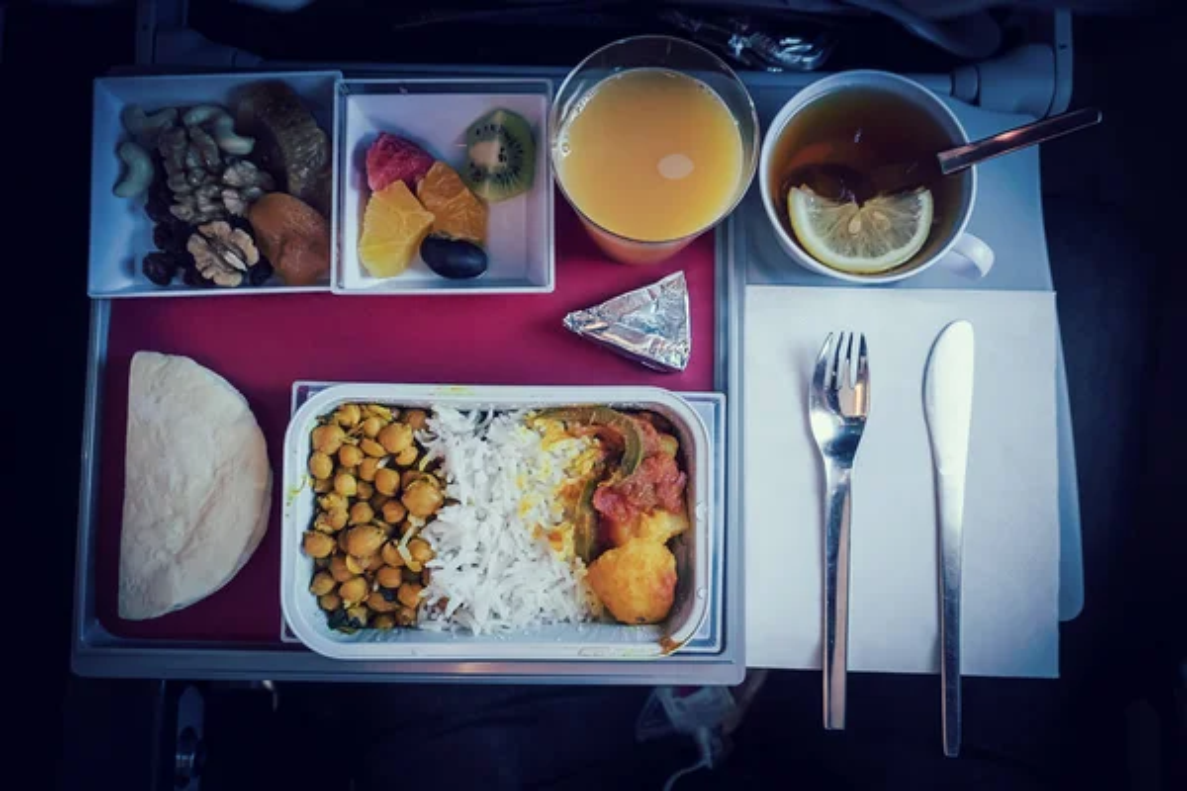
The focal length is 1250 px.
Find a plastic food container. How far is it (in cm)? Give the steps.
Location: (515, 641)
Edge pixels: (281, 534), (705, 534)
Apparent span = 705 − 281 = 424 px
Real span ≈ 16.8 cm
Distance from the camera = focal length × real span / apparent span = 1250 × 16.8 / 424 = 49.5 cm
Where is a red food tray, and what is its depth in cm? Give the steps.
Location: (368, 356)
Edge pixels: (101, 487), (713, 244)
Apparent span = √((713 − 101)² + (487 − 244)²) = 658 px
Real span ≈ 28.6 cm
Distance from the camera = focal length × real span / apparent span = 1250 × 28.6 / 658 = 54.3 cm
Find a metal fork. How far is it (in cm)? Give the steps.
Location: (839, 451)
Edge pixels: (835, 728), (843, 333)
Apparent span = √((843 − 835)² + (728 − 333)²) = 395 px
Real span ≈ 17.0 cm
Distance from the camera = focal length × real span / apparent span = 1250 × 17.0 / 395 = 53.8 cm
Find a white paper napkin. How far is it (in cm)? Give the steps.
Location: (905, 485)
Edge pixels: (881, 291), (924, 671)
Apparent span = √((924 − 881)² + (671 − 291)²) = 382 px
Real span ≈ 16.7 cm
Distance from the camera = focal length × real span / apparent span = 1250 × 16.7 / 382 = 54.6 cm
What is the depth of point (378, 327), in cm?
54.5
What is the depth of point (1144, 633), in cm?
66.8
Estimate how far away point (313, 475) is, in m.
0.51
